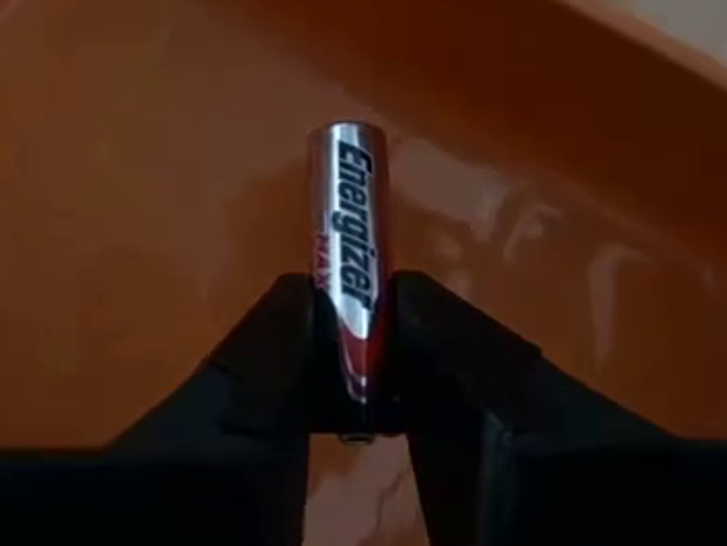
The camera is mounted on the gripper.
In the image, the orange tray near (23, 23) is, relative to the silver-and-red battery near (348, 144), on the left.
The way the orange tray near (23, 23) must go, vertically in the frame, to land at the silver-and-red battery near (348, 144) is down.
